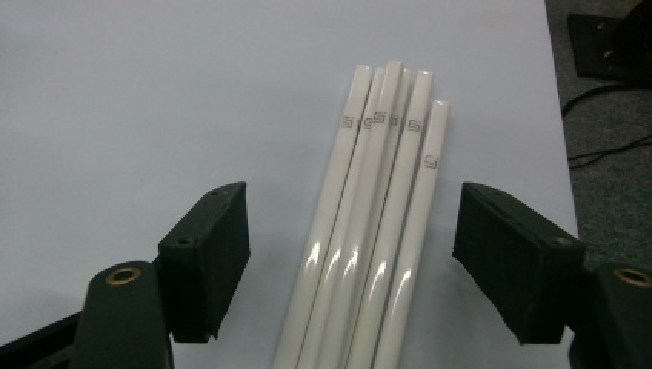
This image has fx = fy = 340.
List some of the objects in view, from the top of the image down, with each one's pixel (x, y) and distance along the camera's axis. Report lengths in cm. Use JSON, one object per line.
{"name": "white chopstick", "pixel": [406, 268], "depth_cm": 10.3}
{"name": "white chopstick", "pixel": [368, 325], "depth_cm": 9.6}
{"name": "white chopstick", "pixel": [334, 345], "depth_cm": 9.2}
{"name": "white chopstick", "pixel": [309, 352], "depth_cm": 9.3}
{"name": "white chopstick", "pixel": [286, 355], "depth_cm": 9.4}

